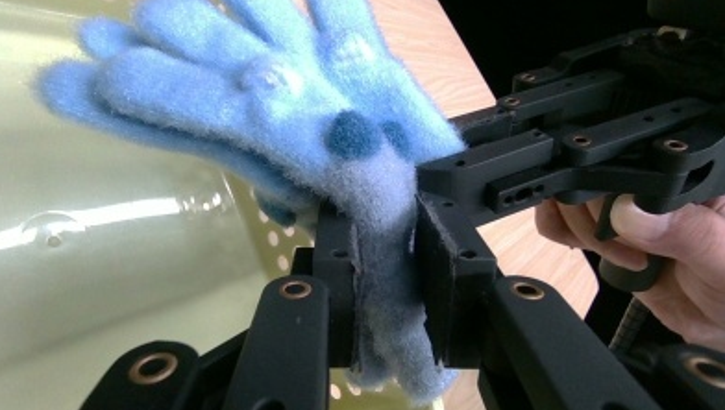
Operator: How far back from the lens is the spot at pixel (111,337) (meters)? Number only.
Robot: 0.18
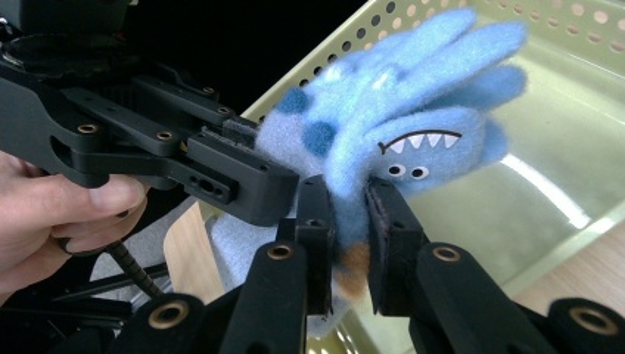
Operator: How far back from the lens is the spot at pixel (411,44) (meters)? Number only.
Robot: 0.10
